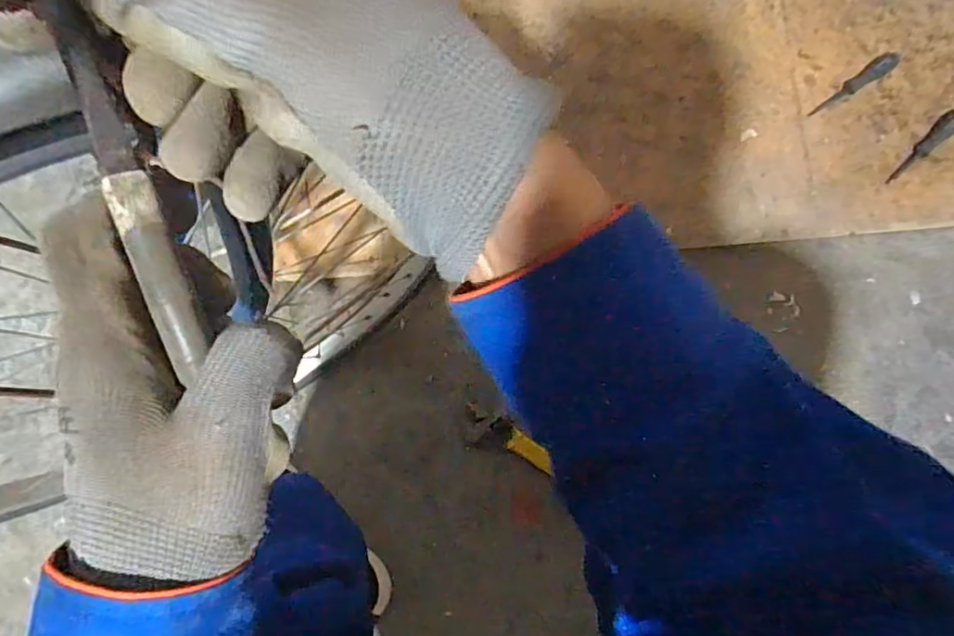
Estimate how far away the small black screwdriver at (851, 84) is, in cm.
77.6
